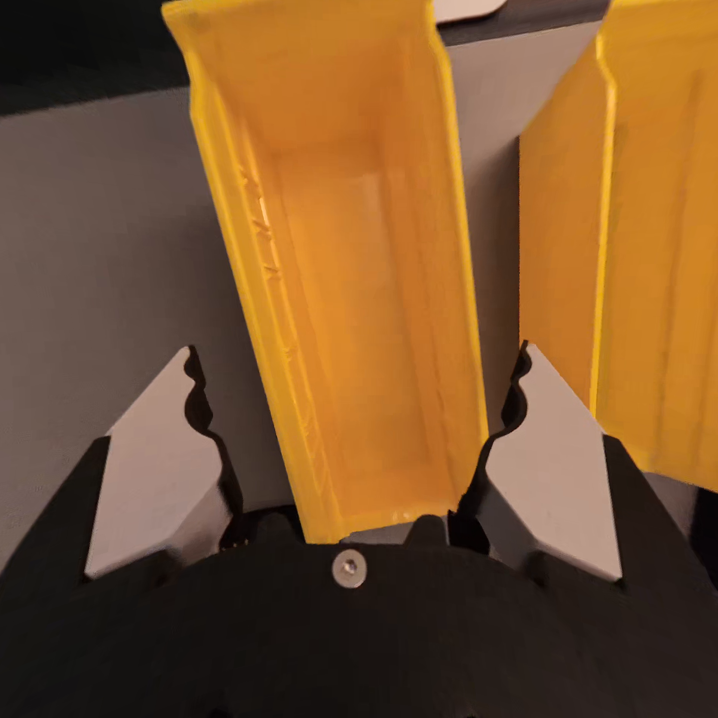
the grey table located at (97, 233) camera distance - 9.6 inches
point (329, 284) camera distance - 9.7 inches
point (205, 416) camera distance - 4.0 inches
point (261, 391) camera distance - 11.0 inches
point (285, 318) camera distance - 7.0 inches
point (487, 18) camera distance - 8.8 inches
